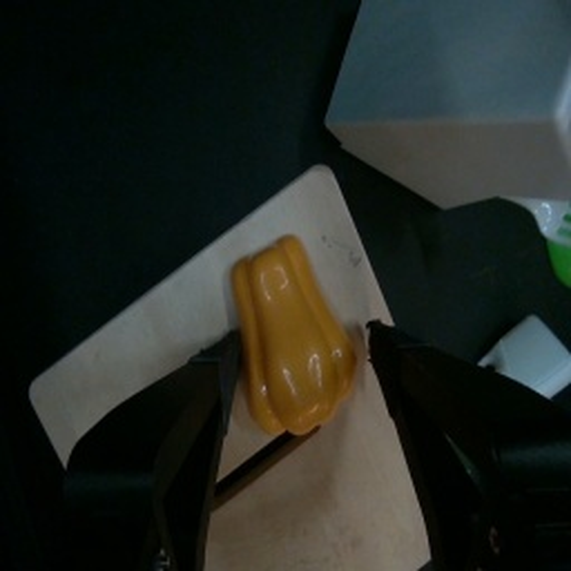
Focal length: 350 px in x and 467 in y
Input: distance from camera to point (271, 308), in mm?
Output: 137 mm
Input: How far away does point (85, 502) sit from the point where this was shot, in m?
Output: 0.070 m
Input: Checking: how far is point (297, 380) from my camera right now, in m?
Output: 0.134 m
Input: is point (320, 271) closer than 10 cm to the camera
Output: no
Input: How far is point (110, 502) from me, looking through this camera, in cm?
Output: 7.0 cm
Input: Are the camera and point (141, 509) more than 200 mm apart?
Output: no
